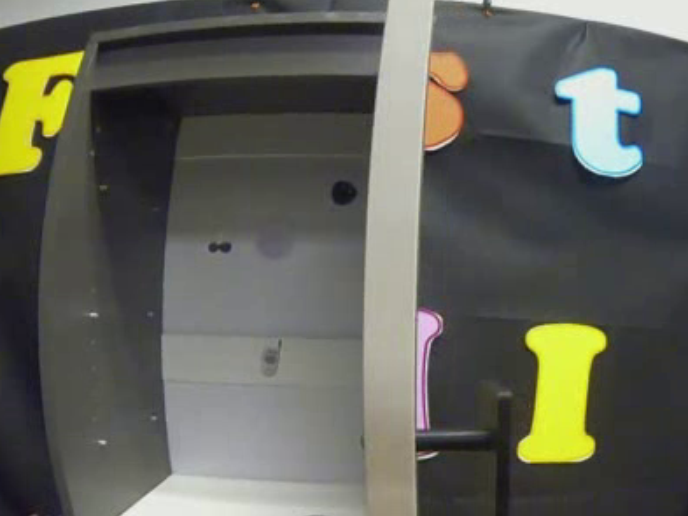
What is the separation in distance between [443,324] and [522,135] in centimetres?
43.1

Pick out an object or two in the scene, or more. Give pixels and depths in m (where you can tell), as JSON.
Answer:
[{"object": "dark handle", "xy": [501, 488]}, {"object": "door", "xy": [403, 207]}, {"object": "cabinet", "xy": [205, 362], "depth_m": 0.785}]

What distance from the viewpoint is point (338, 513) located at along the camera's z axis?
613 mm

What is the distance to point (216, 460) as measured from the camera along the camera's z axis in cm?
77.0

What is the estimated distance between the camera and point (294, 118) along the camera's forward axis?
817 mm

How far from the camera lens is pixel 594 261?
3.231 ft

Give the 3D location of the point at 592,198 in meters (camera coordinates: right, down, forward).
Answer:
(0.454, -0.138, 0.996)

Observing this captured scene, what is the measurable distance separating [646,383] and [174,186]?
92.2cm

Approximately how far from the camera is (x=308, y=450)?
2.490ft

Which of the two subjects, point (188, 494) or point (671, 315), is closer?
point (188, 494)

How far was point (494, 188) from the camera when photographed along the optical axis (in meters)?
1.01

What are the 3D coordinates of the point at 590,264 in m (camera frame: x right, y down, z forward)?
(0.449, 0.008, 0.985)

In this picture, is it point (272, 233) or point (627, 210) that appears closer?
point (272, 233)

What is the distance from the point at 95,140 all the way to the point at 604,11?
103.6 centimetres

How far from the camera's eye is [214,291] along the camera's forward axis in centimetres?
79.6

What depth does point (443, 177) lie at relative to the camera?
1025mm

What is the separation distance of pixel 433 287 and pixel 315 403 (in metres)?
0.36

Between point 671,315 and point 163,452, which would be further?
point 671,315
